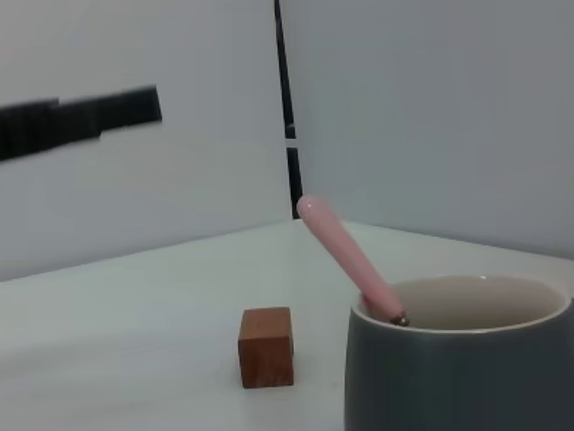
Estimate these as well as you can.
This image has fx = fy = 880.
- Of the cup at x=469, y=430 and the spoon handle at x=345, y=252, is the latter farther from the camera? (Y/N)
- Y.
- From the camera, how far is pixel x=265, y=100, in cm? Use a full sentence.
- Along the camera's viewing axis, pixel x=265, y=100 is 95.7 cm out.
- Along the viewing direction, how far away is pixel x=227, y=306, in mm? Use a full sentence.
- The range from the camera to pixel x=227, y=306 is 675 mm.
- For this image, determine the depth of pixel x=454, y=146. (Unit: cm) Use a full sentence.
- Pixel x=454, y=146 sits 80.4 cm from the camera.
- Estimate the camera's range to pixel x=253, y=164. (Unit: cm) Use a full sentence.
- The distance from the camera to pixel x=253, y=164 is 96.0 cm.
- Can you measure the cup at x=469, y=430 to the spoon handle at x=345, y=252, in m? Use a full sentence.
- The real-world distance between the cup at x=469, y=430 and the spoon handle at x=345, y=252 is approximately 0.085 m.
